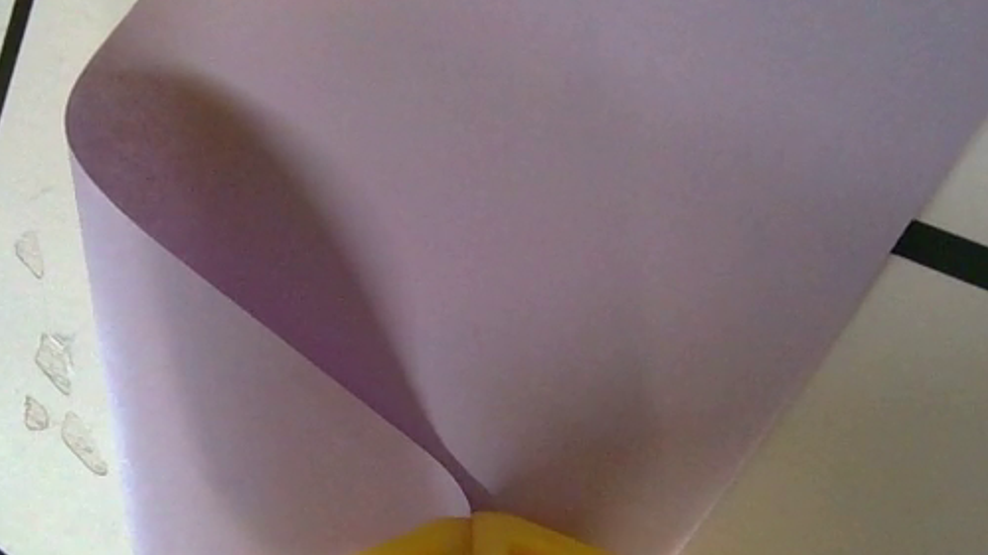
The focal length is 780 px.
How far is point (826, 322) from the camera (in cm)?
8.2
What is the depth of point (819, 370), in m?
0.083
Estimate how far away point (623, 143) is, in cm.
8.9
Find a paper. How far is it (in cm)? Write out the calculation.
Position in the image: (500, 202)
Opposite edges: (90, 264), (983, 117)
Size in the image = √((983 − 90)² + (264 − 117)²) = 905 px
Physical size ≈ 11.6 cm
Depth = focal length × physical size / size in the image = 780 × 11.6 / 905 = 10.0 cm
